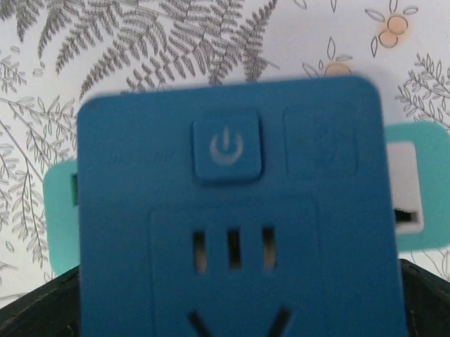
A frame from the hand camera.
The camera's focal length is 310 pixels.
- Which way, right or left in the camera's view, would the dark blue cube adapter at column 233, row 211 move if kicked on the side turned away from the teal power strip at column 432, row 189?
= right
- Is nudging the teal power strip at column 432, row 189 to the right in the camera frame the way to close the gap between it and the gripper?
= no
